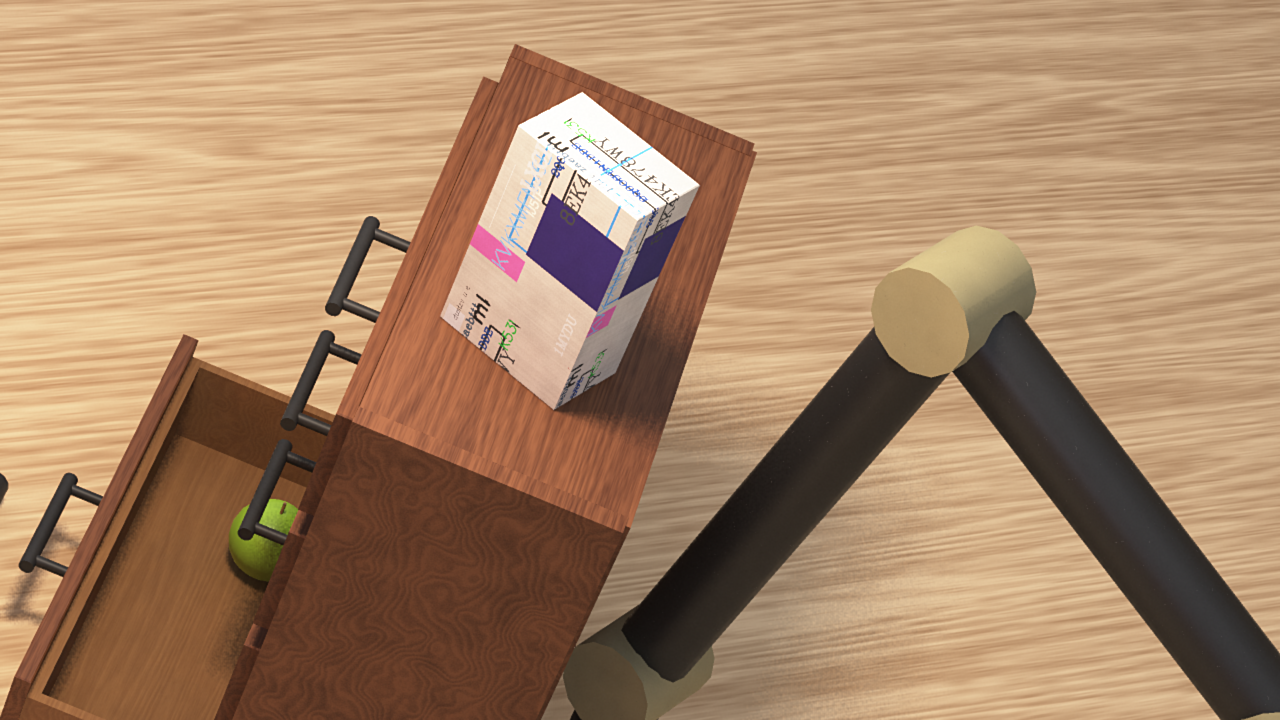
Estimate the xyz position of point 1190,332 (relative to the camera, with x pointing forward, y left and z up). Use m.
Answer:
(3.834, -0.478, 0.024)

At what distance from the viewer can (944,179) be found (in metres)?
3.879

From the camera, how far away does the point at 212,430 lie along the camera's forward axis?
326.9 centimetres

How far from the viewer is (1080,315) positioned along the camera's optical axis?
12.461 feet

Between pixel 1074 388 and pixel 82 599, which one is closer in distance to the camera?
pixel 1074 388

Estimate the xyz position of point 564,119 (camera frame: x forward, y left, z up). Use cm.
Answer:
(272.6, 4.7, 14.9)

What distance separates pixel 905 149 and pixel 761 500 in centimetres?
105.0

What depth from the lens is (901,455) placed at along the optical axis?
357.6cm

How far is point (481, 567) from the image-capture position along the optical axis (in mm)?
2753

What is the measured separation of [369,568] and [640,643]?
0.296m

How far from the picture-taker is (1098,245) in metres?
3.884

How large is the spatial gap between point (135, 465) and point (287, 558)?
330mm

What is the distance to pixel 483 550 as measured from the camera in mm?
2745

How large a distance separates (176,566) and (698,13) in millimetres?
972

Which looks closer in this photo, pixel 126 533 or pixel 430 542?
pixel 430 542

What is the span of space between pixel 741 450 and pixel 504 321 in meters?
0.763

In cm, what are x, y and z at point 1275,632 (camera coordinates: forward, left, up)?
(356.9, -51.4, -22.0)

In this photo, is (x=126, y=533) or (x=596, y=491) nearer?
(x=596, y=491)

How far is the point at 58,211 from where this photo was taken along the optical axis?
3449 mm

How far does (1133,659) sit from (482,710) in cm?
82.3

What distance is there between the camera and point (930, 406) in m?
3.636
